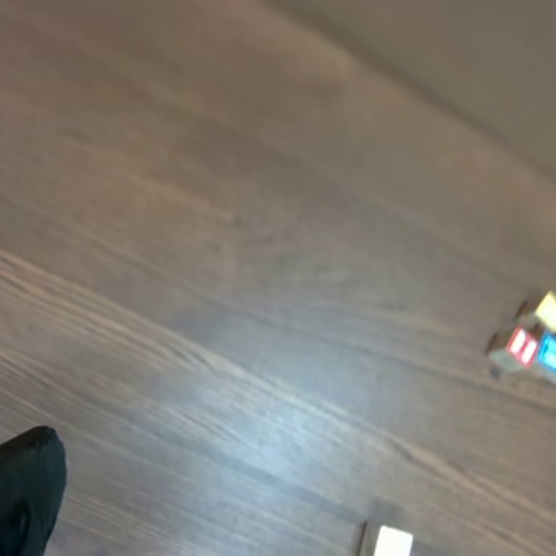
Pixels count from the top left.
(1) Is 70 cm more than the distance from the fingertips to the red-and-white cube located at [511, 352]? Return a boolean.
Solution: True
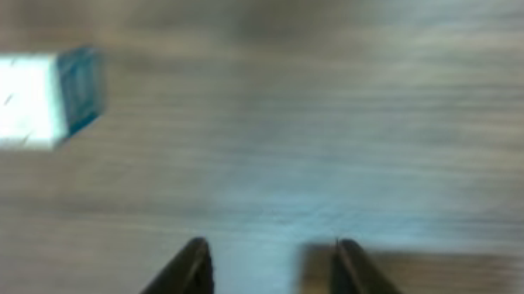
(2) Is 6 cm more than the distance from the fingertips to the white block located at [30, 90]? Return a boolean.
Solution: False
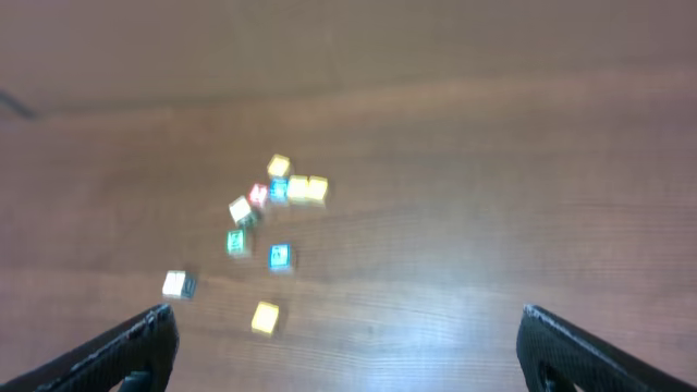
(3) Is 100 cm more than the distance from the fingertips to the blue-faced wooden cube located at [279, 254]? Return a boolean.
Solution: True
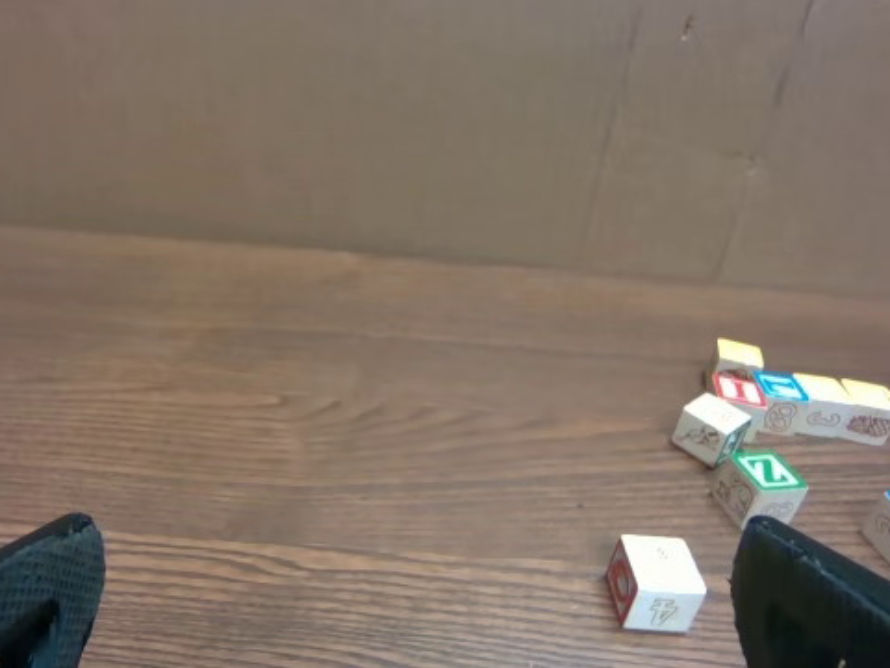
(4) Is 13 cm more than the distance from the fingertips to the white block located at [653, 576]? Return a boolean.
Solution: False
